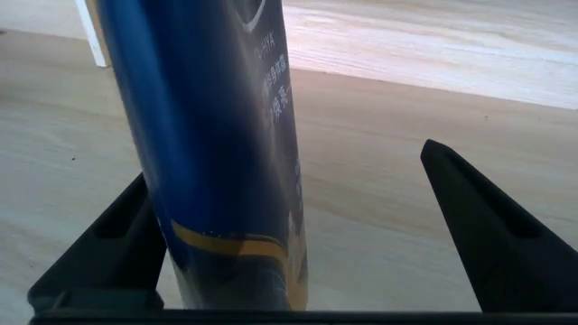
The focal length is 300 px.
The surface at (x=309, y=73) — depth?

Around 0.43 m.

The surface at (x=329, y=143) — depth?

Around 0.29 m.

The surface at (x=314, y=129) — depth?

Around 0.31 m.

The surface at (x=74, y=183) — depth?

Around 0.24 m.

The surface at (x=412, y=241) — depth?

Around 0.20 m.

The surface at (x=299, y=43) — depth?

Around 0.42 m.

